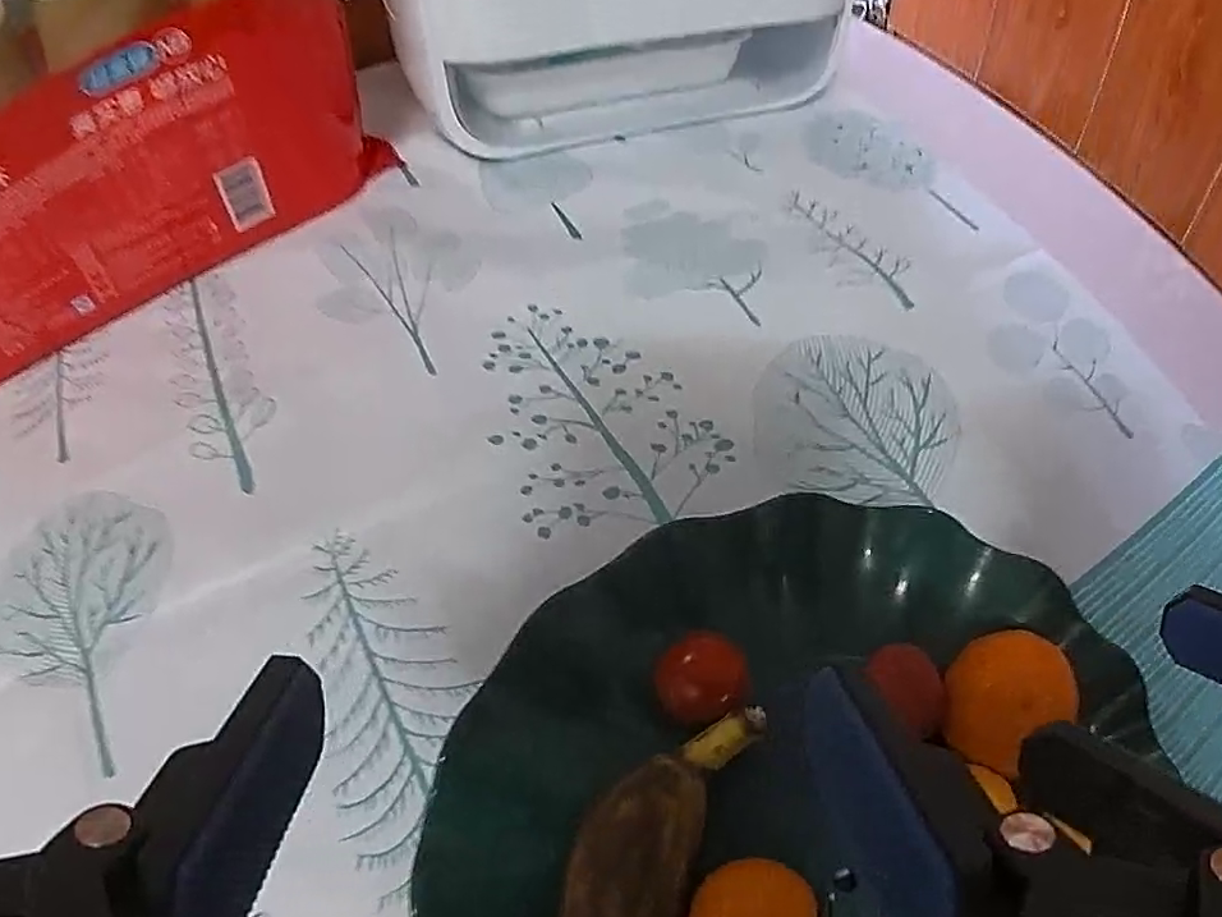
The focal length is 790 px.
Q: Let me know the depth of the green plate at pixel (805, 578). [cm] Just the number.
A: 24.8
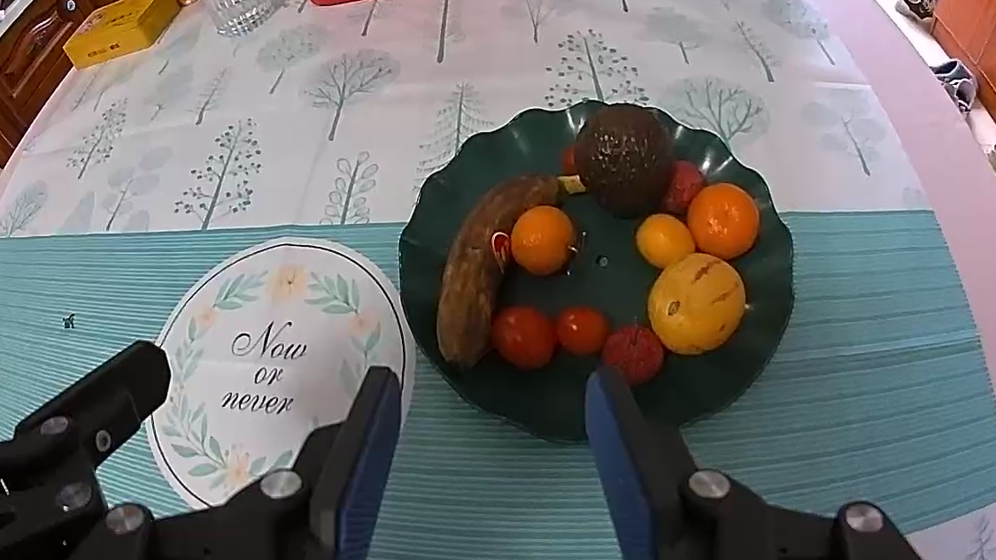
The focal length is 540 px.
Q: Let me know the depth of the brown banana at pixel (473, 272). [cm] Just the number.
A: 30.0
